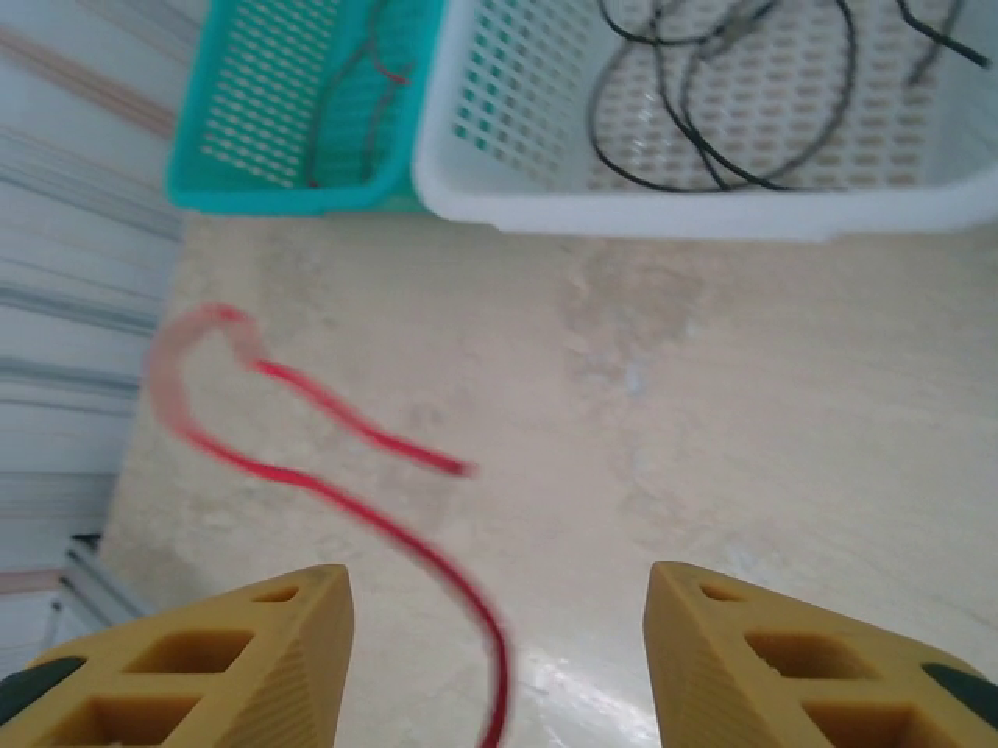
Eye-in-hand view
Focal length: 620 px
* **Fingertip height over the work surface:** 0.243 metres
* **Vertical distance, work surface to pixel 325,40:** 0.017 metres
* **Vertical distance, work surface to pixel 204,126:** 0.092 metres
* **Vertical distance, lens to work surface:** 0.325 metres
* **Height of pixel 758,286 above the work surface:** 0.000 metres
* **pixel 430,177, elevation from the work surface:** 0.106 metres
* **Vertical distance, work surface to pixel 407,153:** 0.105 metres
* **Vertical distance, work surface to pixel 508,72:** 0.068 metres
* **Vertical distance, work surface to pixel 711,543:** 0.000 metres
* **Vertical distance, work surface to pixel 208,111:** 0.092 metres
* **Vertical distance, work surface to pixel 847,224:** 0.103 metres
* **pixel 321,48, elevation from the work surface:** 0.019 metres
